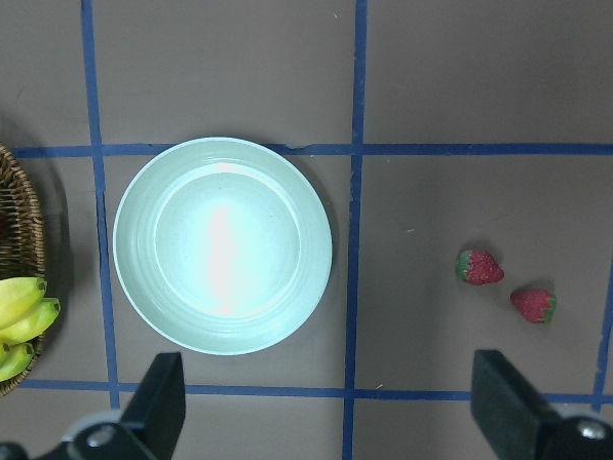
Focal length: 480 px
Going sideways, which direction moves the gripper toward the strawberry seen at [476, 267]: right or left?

right

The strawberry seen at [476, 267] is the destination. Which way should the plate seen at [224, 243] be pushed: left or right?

right

